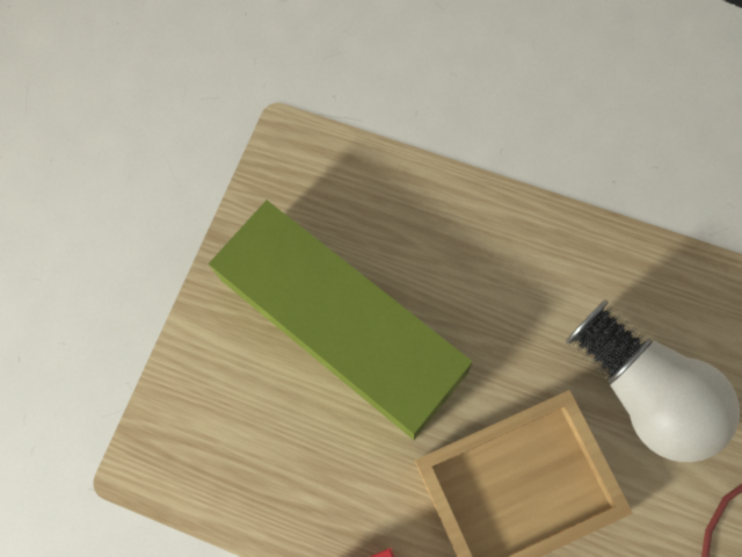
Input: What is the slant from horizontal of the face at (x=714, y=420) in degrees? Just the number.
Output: 26
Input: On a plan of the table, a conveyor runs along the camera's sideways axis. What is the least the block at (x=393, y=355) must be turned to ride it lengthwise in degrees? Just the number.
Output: 40
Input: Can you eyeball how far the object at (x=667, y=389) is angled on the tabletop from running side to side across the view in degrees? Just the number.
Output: 46
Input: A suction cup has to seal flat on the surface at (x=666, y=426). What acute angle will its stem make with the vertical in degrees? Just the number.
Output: 45
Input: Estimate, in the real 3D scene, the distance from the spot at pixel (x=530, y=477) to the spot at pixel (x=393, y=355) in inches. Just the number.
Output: 3
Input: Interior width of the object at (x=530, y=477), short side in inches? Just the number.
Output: 2
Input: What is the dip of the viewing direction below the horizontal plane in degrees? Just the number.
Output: 73
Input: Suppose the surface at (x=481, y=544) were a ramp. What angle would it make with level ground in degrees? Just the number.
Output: 0
